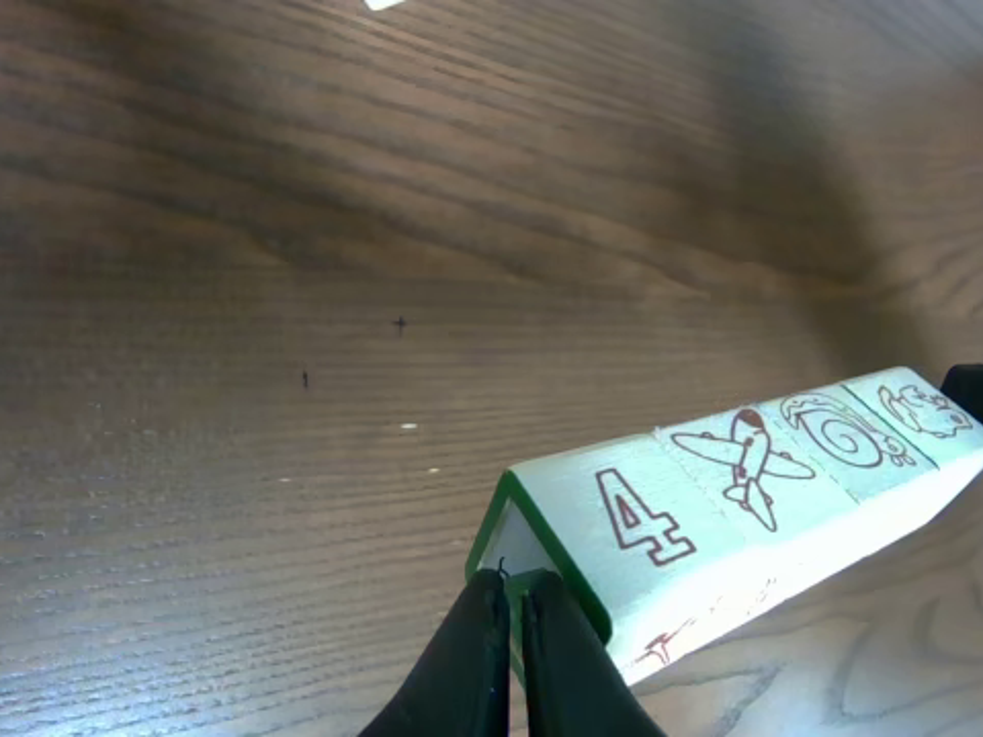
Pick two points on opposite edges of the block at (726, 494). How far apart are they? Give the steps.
Real size ≈ 3.5 cm
Opposite edges: (688, 423), (782, 598)
Size in the image = √((782 - 688)² + (598 - 423)²) = 199 px
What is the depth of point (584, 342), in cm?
27.4
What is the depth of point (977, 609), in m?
0.440
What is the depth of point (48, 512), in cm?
16.9
